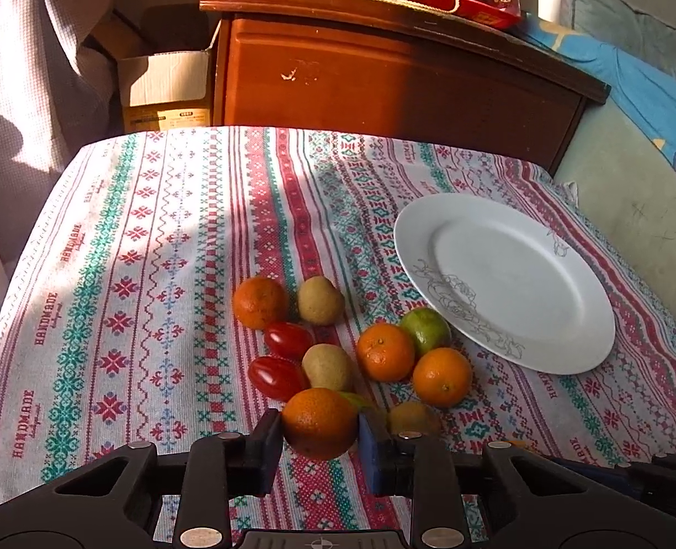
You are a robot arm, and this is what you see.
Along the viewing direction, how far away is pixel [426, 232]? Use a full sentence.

Judging by eye, pixel [426, 232] is 13.0 inches from the camera.

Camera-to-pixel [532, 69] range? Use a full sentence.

The distance from the camera to pixel [532, 69] is 15.6 inches.

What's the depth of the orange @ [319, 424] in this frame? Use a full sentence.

Measured from the camera, the orange @ [319, 424] is 5.2 inches away.

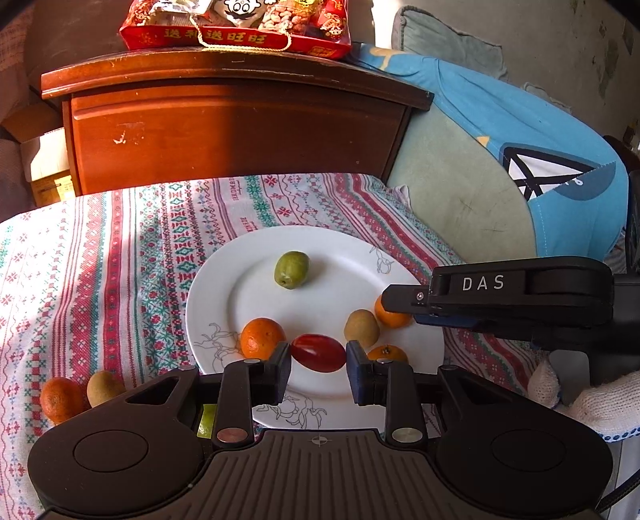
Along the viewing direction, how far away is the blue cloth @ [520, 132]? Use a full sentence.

Judging by eye, the blue cloth @ [520, 132] is 9.7 inches from the camera.

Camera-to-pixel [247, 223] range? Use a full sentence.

The distance from the camera to pixel [247, 223] is 11.9 inches.

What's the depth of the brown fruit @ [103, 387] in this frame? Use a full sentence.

Measured from the camera, the brown fruit @ [103, 387] is 5.2 inches away.

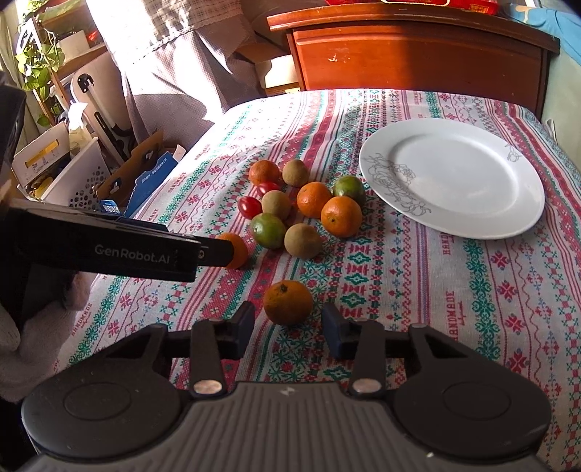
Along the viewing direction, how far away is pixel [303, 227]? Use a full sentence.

Judging by eye, pixel [303, 227] is 7.9 inches from the camera.

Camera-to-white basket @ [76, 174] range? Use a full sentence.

The distance from the camera to the white basket @ [76, 174] is 20.3 inches.

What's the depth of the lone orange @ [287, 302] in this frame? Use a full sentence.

Measured from the camera, the lone orange @ [287, 302] is 6.4 inches away.

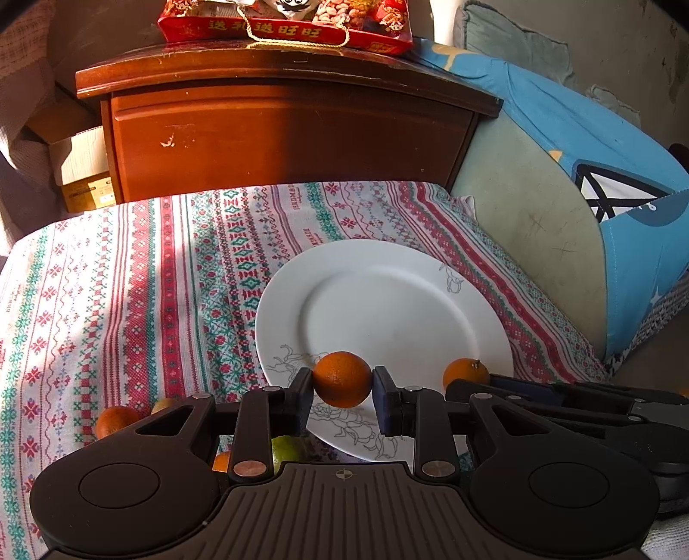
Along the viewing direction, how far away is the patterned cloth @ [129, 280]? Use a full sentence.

Judging by eye, the patterned cloth @ [129, 280] is 9.1 inches from the camera.

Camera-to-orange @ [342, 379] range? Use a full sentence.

The distance from the camera to the orange @ [342, 379] is 5.5 inches.

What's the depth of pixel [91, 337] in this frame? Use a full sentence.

Measured from the camera, pixel [91, 337] is 7.3 inches away.

